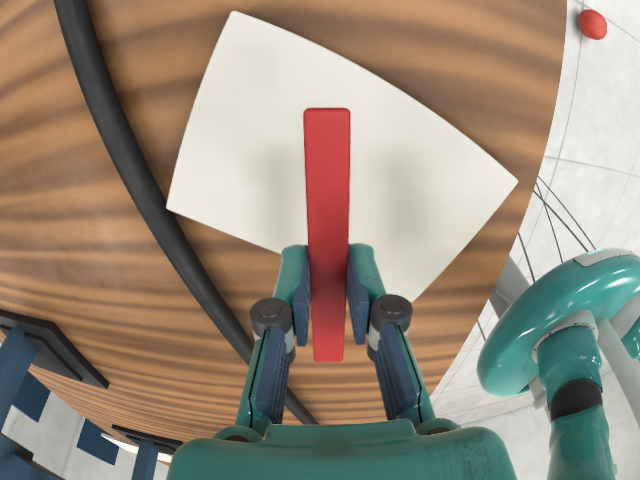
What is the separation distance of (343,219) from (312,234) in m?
0.015

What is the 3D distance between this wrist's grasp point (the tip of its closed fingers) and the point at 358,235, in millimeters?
80

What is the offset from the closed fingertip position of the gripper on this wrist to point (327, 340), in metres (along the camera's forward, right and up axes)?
(0.023, 0.000, -0.036)

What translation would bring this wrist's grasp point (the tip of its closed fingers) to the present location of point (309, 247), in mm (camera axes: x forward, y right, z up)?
(-5, -9, 16)

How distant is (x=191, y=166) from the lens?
0.173 meters

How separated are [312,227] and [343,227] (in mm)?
13

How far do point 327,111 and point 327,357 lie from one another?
13.3 cm

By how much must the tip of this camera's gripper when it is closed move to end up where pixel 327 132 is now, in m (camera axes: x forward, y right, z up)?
(-0.029, -0.001, 0.060)

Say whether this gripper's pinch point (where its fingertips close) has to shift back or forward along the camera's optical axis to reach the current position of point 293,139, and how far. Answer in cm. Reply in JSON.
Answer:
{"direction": "forward", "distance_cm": 3.1}

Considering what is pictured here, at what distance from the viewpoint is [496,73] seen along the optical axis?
157 mm

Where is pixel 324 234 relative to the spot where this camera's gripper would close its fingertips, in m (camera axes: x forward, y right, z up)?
(-0.009, -0.002, 0.022)

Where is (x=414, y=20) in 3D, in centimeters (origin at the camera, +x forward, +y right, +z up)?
(14.1, 5.9, 13.6)

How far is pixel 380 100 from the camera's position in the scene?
152 millimetres

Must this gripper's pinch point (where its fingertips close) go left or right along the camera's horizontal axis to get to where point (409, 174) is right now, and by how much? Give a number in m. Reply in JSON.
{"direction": "right", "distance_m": 0.053}

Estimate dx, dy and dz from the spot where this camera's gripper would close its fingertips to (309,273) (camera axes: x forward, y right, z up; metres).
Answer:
(0.001, -0.009, 0.004)

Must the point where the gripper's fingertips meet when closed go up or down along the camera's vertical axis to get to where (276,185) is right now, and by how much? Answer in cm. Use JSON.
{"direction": "up", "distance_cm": 5.4}

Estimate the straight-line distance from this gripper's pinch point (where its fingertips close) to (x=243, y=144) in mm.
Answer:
97

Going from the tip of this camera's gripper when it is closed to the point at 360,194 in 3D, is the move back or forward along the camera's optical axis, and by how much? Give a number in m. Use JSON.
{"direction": "forward", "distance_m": 0.054}

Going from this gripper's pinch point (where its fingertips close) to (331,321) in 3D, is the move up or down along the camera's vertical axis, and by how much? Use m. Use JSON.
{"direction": "down", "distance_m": 0.023}

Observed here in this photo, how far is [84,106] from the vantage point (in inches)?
6.32
